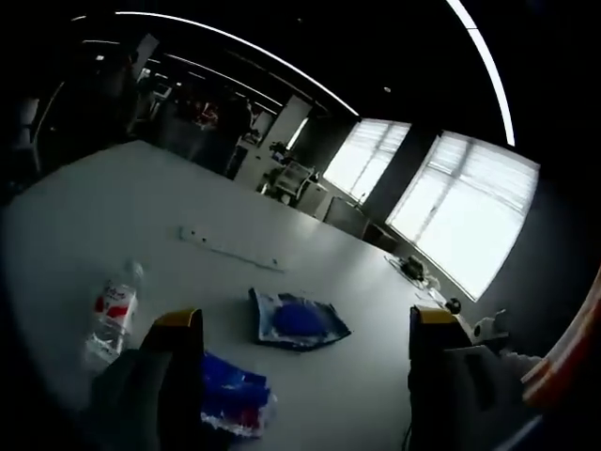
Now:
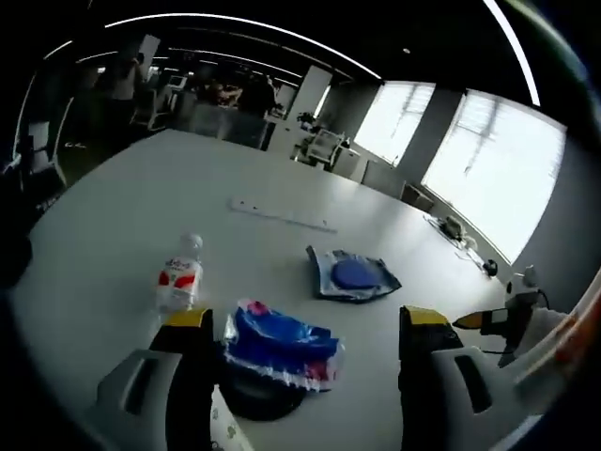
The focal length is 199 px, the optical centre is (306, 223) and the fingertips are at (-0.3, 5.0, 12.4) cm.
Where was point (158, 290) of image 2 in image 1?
[93, 316]
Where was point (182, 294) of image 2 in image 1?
[114, 325]
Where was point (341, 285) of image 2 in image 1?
[283, 330]
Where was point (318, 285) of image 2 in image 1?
[257, 330]
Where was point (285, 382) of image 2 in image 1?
[213, 426]
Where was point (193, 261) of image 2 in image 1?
[129, 292]
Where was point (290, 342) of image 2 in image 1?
[218, 387]
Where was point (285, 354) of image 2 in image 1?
[213, 398]
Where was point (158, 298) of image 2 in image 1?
[93, 323]
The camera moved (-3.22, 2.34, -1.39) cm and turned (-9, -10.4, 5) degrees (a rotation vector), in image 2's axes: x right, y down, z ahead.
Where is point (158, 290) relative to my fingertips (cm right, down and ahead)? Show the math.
Same point in image 1: (93, 316)
Lens distortion: too large to triangulate
Depth by eye ≈ 16.2 cm
Right of the camera ≈ -16.0 cm
Down from the camera ≈ 7.3 cm
From the fingertips = (right, down, depth) − fingertips = (-16.0, 7.3, 16.2) − (-0.3, 5.0, 12.4) = (-15.7, 2.3, 3.8) cm
Between the fingers? no
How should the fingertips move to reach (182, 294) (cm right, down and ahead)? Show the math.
Same point in image 1: (114, 325)
Lens distortion: too large to triangulate
Depth by eye ≈ 16.9 cm
Right of the camera ≈ -12.9 cm
Down from the camera ≈ 7.4 cm
From the fingertips = (right, down, depth) − fingertips = (-12.9, 7.4, 16.9) − (-0.3, 5.0, 12.4) = (-12.6, 2.4, 4.5) cm
Between the fingers? no
